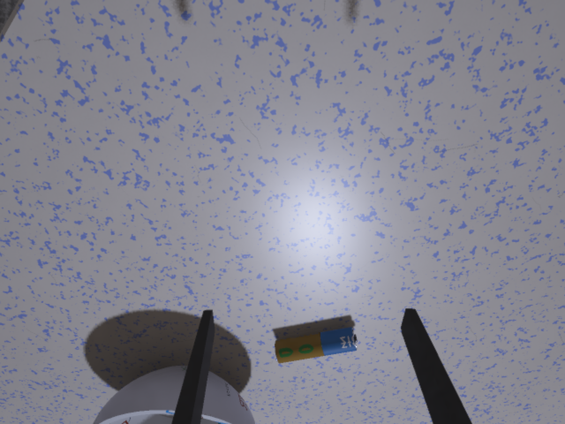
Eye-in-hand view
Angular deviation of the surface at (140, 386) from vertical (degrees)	24 deg
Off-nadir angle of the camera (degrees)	37 deg
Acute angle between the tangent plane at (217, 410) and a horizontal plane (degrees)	85 deg
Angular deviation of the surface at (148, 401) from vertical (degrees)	6 deg
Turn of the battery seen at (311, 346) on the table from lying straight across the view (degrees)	15 deg
